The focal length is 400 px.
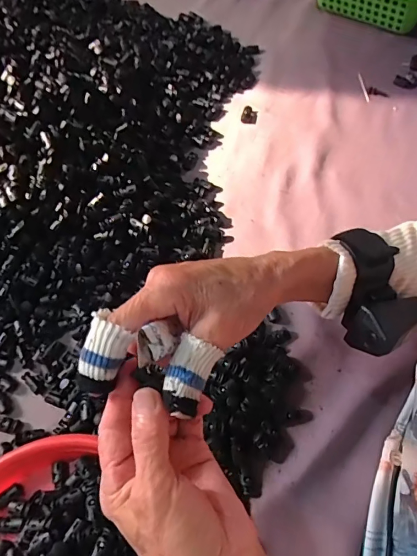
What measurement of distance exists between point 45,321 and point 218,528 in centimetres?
32.9

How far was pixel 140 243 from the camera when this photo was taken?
475 millimetres

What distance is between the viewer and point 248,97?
0.61m

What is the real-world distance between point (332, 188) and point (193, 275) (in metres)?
0.35

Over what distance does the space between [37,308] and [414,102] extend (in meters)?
0.58

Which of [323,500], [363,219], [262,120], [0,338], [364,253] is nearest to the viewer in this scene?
[364,253]

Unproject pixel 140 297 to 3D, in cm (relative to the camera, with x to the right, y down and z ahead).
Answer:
(-3.8, 1.1, 23.2)

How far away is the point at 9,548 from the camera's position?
0.37 m

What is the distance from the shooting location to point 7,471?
1.291ft

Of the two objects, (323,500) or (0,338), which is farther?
(0,338)

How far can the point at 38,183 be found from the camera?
1.538 feet

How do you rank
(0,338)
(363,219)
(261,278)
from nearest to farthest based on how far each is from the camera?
(261,278), (0,338), (363,219)

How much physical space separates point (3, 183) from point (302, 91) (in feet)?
1.44

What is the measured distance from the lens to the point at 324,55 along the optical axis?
24.82 inches

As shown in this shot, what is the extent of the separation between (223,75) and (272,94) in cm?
8.0

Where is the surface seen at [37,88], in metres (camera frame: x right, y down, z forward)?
(-0.205, -0.229, 0.503)

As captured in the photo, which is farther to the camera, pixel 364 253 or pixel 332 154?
pixel 332 154

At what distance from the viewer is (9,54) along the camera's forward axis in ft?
1.72

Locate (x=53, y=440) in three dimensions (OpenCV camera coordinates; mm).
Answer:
(-147, 155, 390)

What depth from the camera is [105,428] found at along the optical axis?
0.24 metres

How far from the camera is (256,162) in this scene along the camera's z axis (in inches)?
22.05

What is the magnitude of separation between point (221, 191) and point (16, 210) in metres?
0.25

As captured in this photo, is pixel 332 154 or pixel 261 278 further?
pixel 332 154
